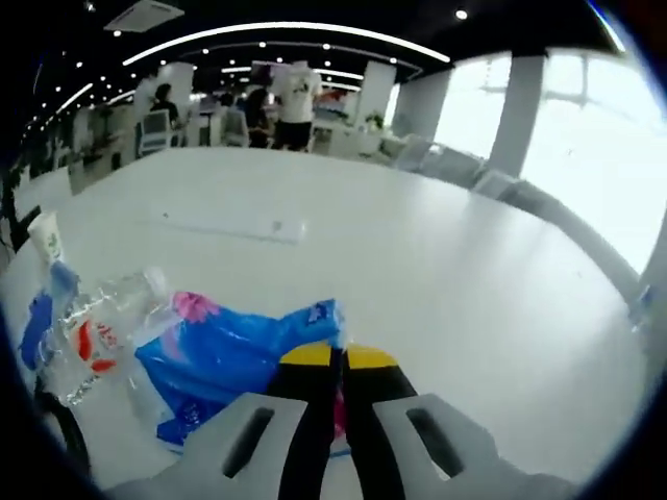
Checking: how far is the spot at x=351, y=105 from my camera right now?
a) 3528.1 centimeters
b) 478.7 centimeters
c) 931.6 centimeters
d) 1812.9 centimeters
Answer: b
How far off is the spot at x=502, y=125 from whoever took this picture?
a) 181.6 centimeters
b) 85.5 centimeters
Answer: a
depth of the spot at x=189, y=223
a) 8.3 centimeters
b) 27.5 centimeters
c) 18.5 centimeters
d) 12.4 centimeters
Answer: b
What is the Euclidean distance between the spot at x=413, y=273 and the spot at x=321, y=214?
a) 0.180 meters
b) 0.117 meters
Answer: a
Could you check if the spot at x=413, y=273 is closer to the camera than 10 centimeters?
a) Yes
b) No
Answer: b
